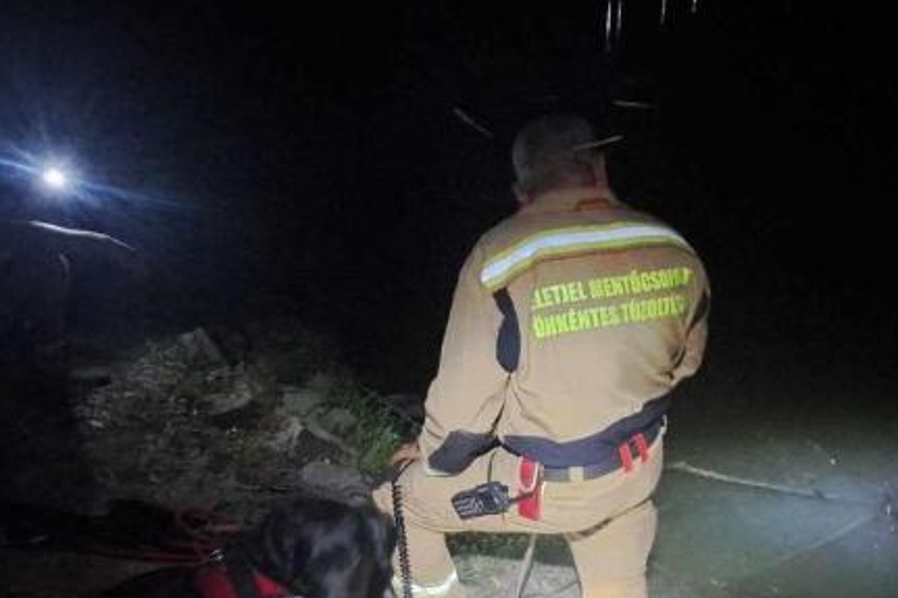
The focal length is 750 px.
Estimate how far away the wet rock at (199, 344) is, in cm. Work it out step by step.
Edge pixels: (197, 327), (216, 366)
Physical size ≈ 32.5 cm
Apparent size = sqrt((216 - 197)^2 + (366 - 327)^2) = 43 px
Depth = focal length * physical size / apparent size = 750 * 32.5 / 43 = 566.9 cm
